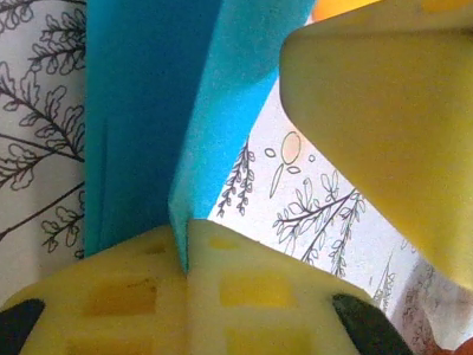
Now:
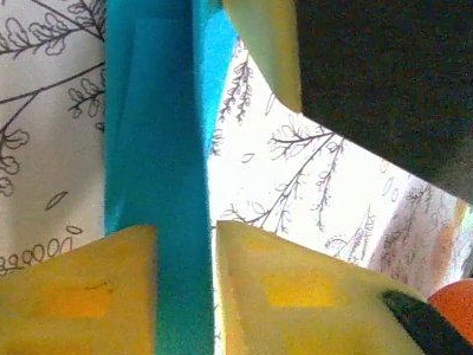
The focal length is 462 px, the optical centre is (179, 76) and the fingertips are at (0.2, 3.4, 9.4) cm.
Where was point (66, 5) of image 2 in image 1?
[34, 130]
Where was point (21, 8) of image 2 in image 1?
out of view
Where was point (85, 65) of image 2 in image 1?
[60, 192]
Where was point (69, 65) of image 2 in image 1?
[40, 196]
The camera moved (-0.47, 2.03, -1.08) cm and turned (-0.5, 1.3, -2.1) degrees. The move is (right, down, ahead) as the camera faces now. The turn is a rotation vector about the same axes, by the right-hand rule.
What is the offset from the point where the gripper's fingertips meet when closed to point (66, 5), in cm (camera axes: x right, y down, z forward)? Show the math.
In image 1: (34, 130)
Lens distortion: small
Without the rotation = (34, 130) rotated by (0.5, -1.3, 2.1) degrees = (21, 121)
Disparity in y = 121 − 5 = 116 px
Pixels from centre = 121 − 76 = 45 px
Depth = (focal length × move down − pixels from centre × move ahead) ÷ disparity = (462 × 2.03 − 45 × (-1.08)) ÷ 116 = (937.86 − (-48.6)) ÷ 116 = 986.46 ÷ 116 = 8.5 cm
Right of the camera = (x − centre x) × depth ÷ focal length = (66 − 179) × 8.5 ÷ 462 = -2.1 cm
Down from the camera = (y − centre y) × depth ÷ focal length = (5 − 76) × 8.5 ÷ 462 = -1.3 cm
From the fingertips = (right, down, depth) − fingertips = (-2.1, -1.3, 8.5) − (0.2, 3.4, 9.4) = (-2.3, -4.7, -0.9) cm
Between the fingers? no
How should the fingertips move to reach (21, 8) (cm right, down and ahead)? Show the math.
In image 1: out of view, so can't triangulate
Estimated depth ≈ 7.9 cm
Right of the camera = (x − centre x) × depth ÷ focal length = (21 − 179) × 7.9 ÷ 462 = -2.7 cm
Down from the camera = (y − centre y) × depth ÷ focal length = (8 − 76) × 7.9 ÷ 462 = -1.2 cm
From the fingertips = (right, down, depth) − fingertips = (-2.7, -1.2, 7.9) − (0.2, 3.4, 9.4) = (-2.9, -4.6, -1.5) cm
Between the fingers? no
